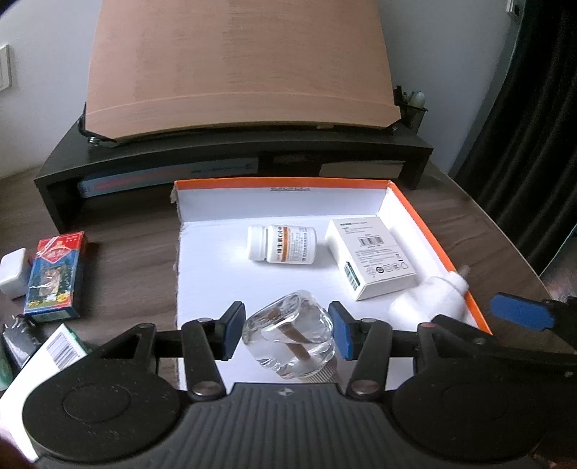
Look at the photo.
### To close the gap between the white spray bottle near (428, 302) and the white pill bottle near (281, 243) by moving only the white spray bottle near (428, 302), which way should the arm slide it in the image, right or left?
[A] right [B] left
[B] left

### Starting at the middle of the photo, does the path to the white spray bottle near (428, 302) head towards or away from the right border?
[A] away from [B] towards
[B] towards

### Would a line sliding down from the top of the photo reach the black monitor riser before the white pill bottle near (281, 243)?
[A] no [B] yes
[B] yes

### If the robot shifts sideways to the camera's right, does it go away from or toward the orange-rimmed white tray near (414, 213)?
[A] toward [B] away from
[A] toward

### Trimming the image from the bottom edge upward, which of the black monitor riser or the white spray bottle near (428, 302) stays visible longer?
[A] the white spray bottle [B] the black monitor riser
[B] the black monitor riser

